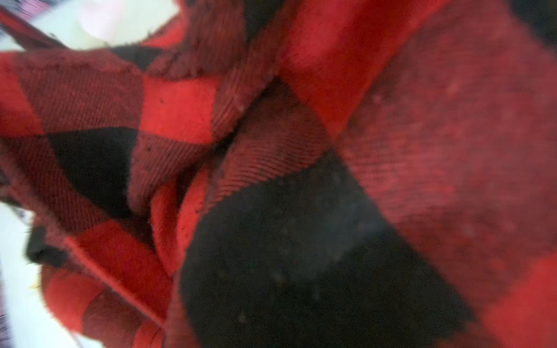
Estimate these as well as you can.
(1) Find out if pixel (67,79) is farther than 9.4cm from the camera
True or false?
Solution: false
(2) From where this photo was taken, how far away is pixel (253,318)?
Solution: About 5cm from the camera.
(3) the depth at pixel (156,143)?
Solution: The depth is 6cm.
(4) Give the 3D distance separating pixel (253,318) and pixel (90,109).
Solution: 8cm
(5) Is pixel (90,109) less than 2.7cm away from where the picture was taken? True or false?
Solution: false
